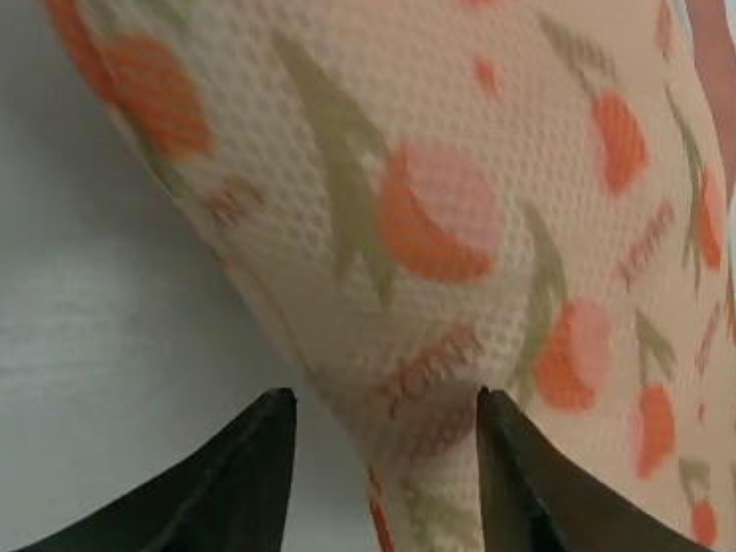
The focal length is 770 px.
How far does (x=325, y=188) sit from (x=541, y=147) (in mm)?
48

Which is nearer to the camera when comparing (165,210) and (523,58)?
(523,58)

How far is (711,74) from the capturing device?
30.0 centimetres

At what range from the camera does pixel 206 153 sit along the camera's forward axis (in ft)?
0.420

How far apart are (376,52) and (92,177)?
0.087 meters

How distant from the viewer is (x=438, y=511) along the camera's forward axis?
15.3cm

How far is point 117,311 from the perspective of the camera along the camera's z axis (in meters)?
0.198

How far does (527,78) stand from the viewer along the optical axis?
0.498ft

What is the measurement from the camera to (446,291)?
0.466 feet

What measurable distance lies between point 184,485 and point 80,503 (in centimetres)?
12.5

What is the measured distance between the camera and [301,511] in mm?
248

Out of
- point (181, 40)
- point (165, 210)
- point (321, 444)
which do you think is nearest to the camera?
point (181, 40)

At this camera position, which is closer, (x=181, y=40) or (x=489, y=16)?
(x=181, y=40)

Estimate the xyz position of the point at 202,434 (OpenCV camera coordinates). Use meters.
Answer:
(-0.046, 0.044, 0.221)

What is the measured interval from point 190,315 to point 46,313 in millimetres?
35

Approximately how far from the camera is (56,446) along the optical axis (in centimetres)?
19.9

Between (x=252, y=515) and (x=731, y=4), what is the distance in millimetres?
294

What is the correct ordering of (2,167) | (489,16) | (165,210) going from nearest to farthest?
(489,16), (2,167), (165,210)

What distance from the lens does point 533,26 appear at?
15.4 centimetres

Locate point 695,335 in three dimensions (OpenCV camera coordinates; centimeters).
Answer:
(8.7, 1.6, 19.8)

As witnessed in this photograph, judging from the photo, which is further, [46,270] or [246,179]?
[46,270]

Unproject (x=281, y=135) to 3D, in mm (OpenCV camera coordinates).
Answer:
(-14, -23, 128)

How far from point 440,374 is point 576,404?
38 mm
